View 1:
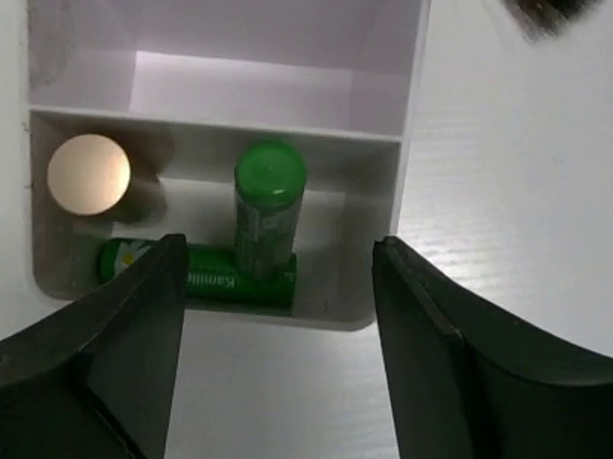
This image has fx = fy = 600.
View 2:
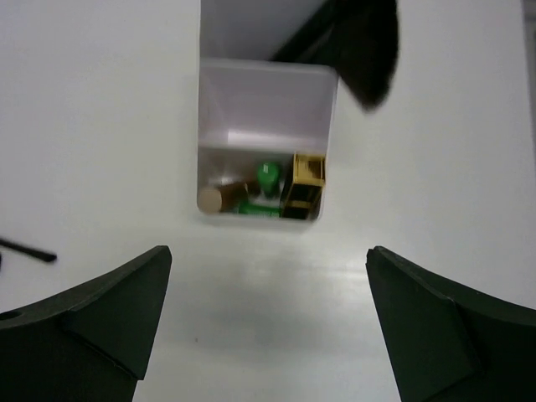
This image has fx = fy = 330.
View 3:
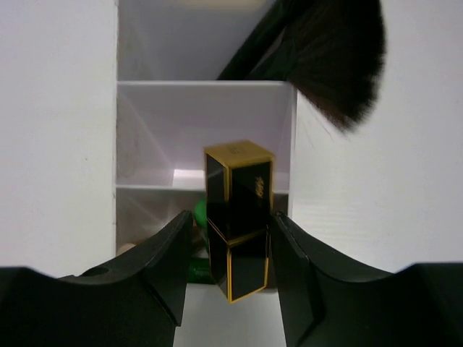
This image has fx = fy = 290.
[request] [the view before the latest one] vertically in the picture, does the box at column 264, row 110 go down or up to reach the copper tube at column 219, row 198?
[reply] down
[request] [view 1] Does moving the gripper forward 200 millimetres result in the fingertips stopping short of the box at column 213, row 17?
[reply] nope
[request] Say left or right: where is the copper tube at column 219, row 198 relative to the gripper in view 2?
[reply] left
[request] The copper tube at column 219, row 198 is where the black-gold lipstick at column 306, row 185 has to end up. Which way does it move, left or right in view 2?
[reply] left
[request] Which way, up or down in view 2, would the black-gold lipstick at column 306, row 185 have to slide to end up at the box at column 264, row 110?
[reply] up
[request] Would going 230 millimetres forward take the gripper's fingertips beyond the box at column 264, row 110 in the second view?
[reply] yep
